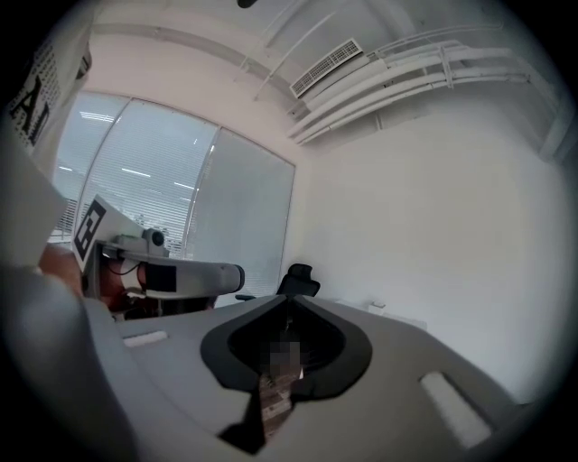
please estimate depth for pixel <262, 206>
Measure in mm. 1540 millimeters.
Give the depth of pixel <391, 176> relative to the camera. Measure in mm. 1089 millimeters.
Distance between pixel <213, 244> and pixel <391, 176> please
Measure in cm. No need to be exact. 184 centimeters.
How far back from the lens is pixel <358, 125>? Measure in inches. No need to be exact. 57 inches.
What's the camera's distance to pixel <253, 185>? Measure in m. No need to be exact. 1.47 meters.
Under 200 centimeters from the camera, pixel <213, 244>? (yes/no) Yes.
